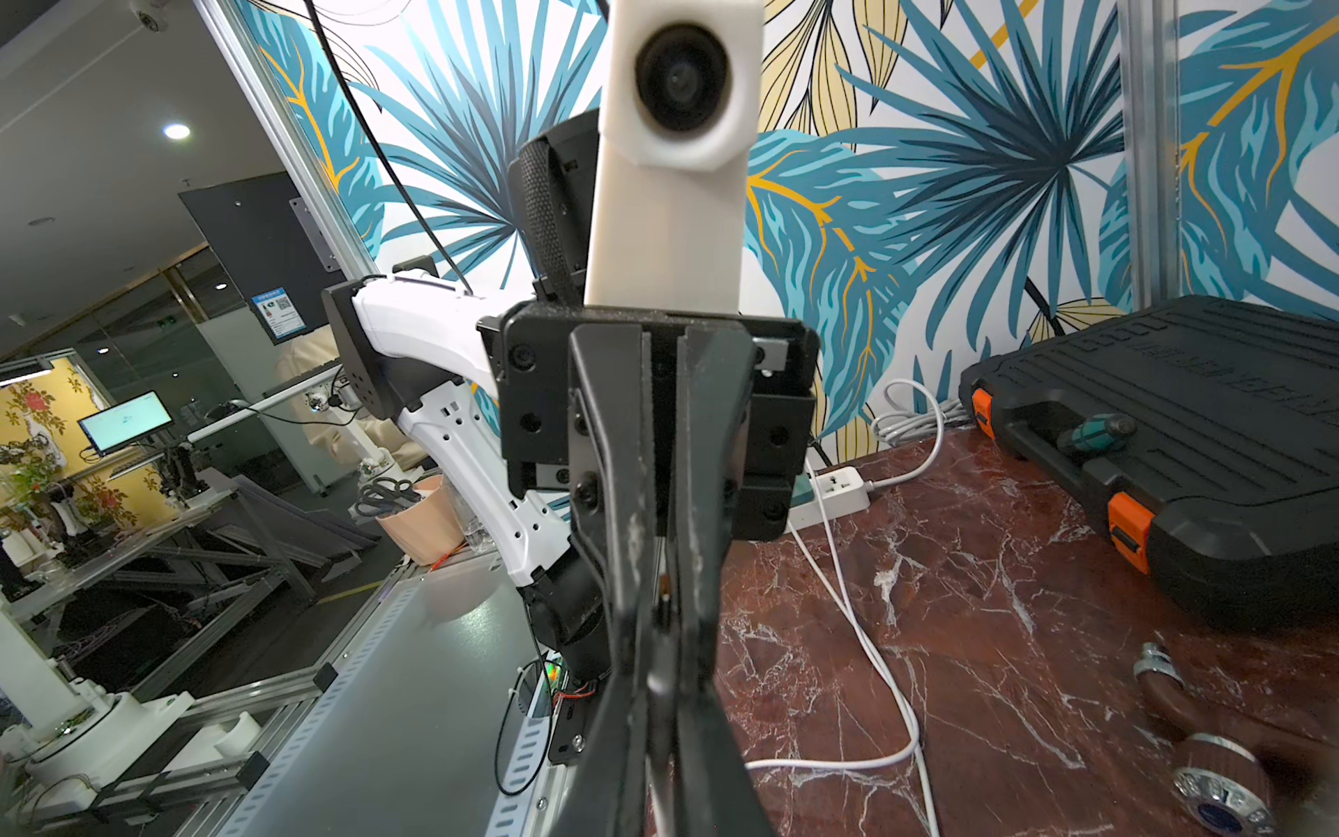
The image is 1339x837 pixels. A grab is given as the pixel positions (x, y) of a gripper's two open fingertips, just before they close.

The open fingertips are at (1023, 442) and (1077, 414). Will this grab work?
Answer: No

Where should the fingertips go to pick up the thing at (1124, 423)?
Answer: [[1050, 437], [1176, 450]]

